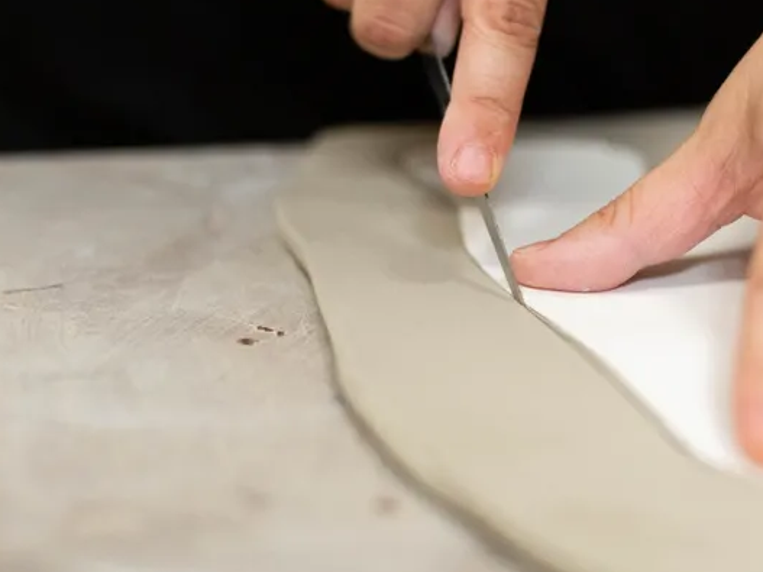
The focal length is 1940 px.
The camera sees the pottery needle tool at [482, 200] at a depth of 0.490 meters.
